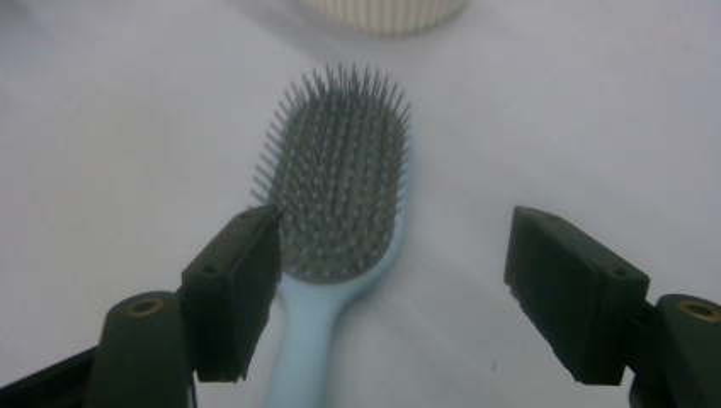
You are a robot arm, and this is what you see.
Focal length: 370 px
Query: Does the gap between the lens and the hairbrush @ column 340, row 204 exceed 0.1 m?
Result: Yes
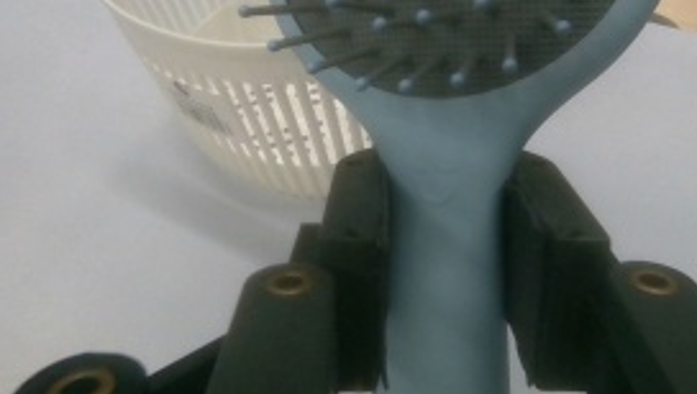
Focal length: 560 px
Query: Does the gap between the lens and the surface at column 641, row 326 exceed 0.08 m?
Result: No
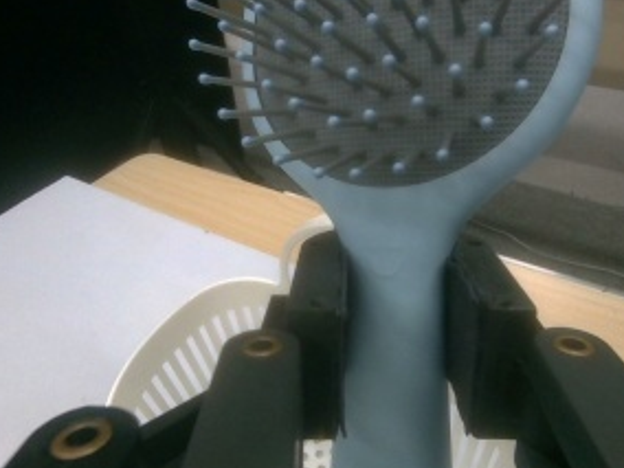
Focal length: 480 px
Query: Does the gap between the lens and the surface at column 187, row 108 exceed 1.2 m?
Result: Yes
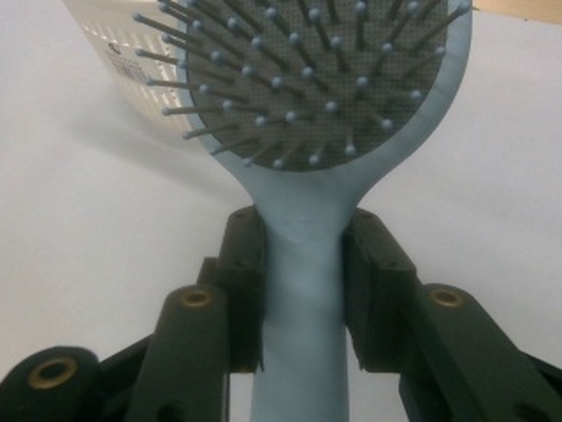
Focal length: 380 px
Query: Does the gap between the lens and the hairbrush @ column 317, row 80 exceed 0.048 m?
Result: Yes
